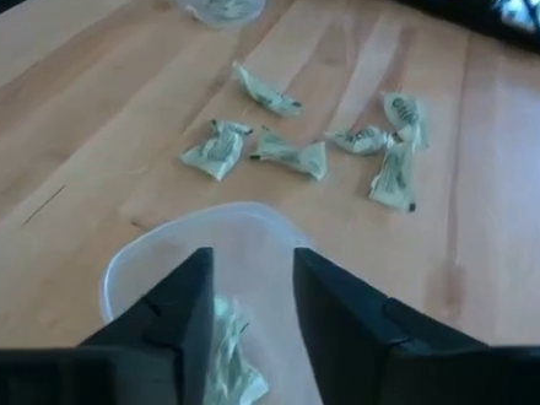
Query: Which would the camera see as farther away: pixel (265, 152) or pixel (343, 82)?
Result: pixel (343, 82)
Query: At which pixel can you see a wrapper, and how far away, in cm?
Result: (230, 356), 17 cm
